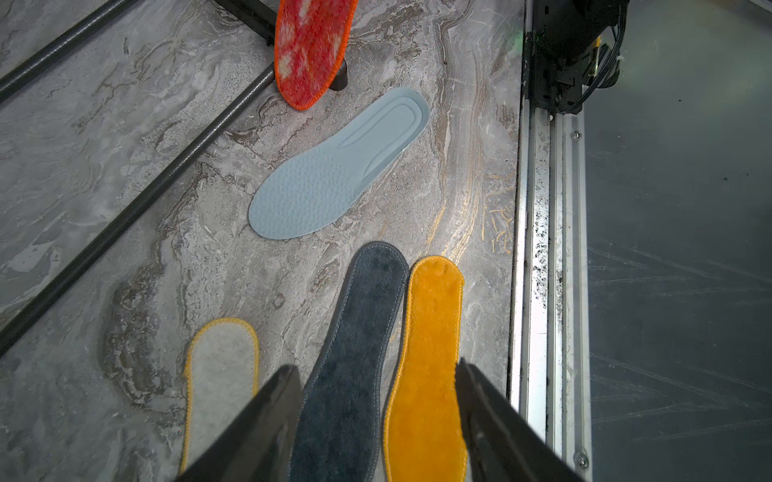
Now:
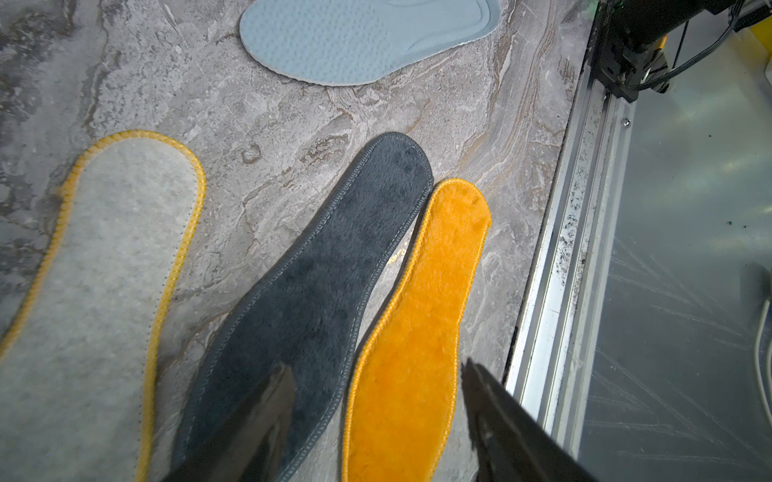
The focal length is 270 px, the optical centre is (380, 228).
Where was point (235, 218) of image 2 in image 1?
[280, 348]
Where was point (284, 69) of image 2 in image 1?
[283, 235]
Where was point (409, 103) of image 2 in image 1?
[375, 213]
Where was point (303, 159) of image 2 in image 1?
[312, 290]
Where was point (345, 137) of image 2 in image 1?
[336, 261]
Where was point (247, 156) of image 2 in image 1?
[276, 303]
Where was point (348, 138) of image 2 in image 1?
[338, 261]
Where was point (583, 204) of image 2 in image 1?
[549, 228]
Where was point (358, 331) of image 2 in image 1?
[379, 401]
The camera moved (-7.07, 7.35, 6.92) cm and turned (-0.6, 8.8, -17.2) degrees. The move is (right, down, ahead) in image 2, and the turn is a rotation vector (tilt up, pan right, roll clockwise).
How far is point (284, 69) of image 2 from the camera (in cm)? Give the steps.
In image 1: (283, 235)
Lens distortion: small, but non-square pixels can throw off triangulation
Depth ≈ 19.4 cm
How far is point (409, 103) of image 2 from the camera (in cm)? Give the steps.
In image 1: (375, 213)
Lens distortion: small, but non-square pixels can throw off triangulation
Depth ≈ 22.9 cm
